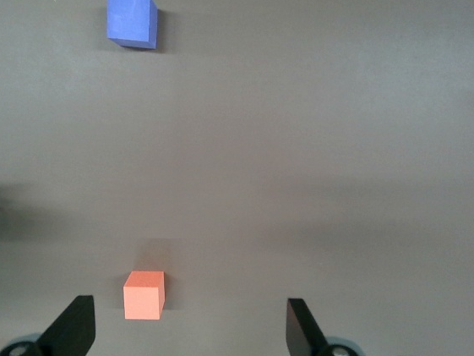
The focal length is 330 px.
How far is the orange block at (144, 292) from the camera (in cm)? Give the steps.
Physical size: about 8.4 cm
Endpoints: (144, 271), (144, 320)
Apparent size = 320 - 271 = 49 px
Distance = focal length * physical size / apparent size = 330 * 8.4 / 49 = 56.6 cm
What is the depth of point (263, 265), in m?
0.60
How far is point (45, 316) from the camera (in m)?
0.63
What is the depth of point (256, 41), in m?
0.52
